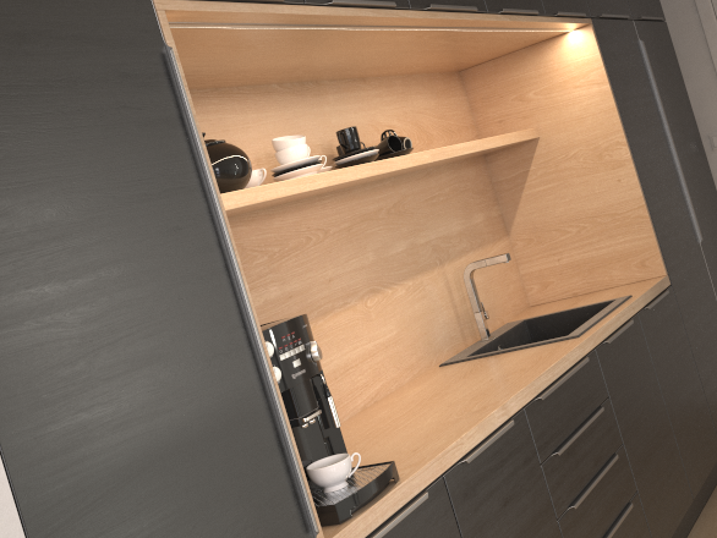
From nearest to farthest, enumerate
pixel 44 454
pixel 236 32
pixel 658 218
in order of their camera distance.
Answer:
pixel 44 454 → pixel 236 32 → pixel 658 218

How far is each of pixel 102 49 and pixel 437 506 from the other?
47.6 inches

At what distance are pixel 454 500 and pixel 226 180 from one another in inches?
36.5

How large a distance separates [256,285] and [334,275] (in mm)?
397

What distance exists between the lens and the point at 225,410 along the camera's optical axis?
1872mm

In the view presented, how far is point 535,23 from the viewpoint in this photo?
3.69 m

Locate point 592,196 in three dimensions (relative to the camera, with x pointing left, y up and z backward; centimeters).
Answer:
(-94, 29, -430)

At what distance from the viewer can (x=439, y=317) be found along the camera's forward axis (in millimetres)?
3844

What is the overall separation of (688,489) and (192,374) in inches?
99.4

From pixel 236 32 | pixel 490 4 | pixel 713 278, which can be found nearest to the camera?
pixel 236 32

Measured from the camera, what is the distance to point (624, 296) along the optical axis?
3943mm

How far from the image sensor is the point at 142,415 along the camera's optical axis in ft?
5.60

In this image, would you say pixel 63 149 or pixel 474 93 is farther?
pixel 474 93

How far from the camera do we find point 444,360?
149 inches

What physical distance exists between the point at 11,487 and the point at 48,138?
53 cm

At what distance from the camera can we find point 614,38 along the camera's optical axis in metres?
4.39

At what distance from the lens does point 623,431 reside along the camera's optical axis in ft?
11.2

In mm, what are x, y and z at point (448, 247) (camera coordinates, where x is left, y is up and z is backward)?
(-335, 80, -4024)

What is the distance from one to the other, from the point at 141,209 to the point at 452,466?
1.05m

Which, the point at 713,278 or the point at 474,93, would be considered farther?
the point at 713,278

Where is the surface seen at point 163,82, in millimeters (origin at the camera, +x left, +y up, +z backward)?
(348, 333, -1929)

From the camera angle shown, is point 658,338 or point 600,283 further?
point 600,283

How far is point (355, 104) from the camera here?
369cm
